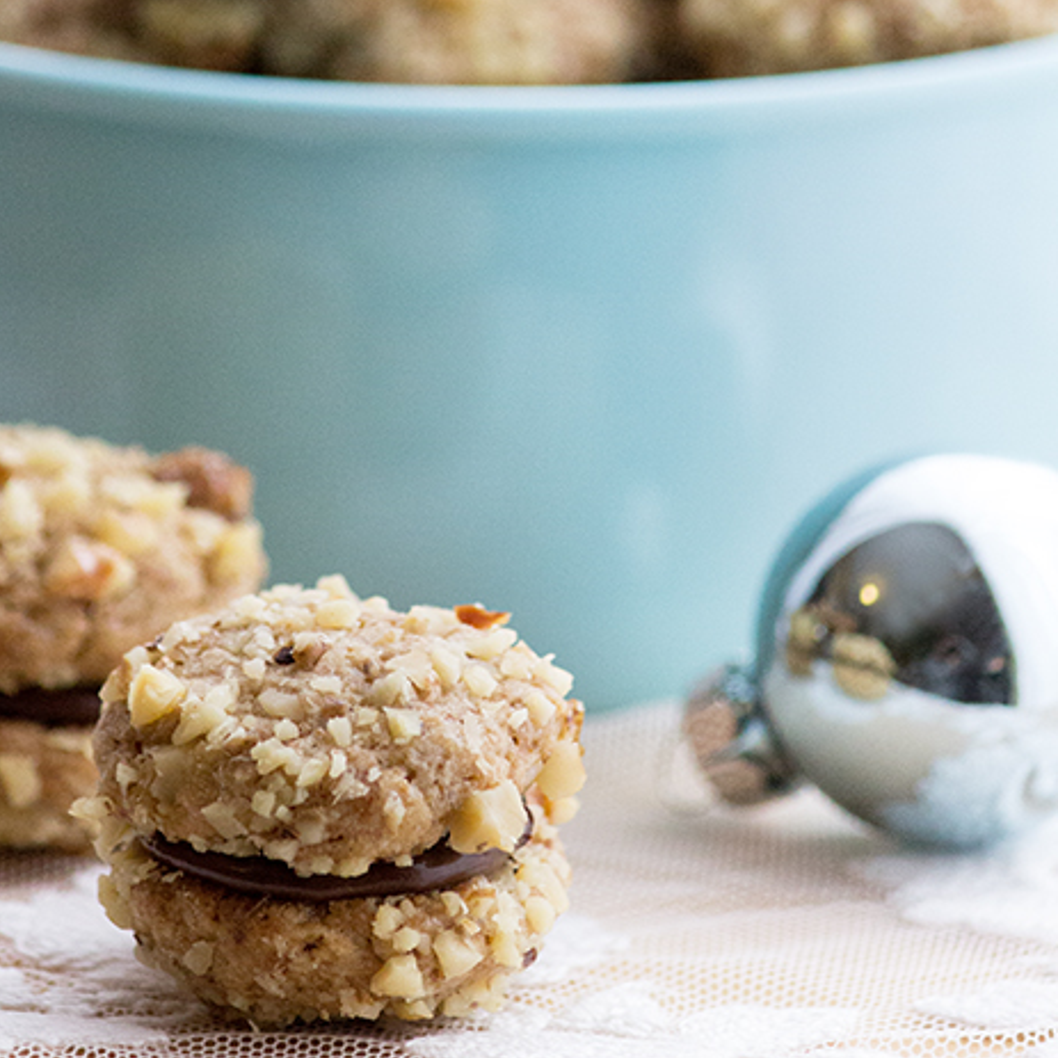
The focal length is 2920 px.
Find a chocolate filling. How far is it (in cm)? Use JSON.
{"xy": [330, 887], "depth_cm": 23.0}
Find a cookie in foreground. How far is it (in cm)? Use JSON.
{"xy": [337, 805], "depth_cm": 22.5}
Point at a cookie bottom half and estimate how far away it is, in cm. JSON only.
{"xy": [337, 940], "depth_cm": 22.8}
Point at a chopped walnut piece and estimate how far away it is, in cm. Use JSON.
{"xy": [209, 481], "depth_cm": 28.1}
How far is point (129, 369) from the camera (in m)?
0.314
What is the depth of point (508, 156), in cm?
30.2
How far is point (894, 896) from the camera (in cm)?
27.2
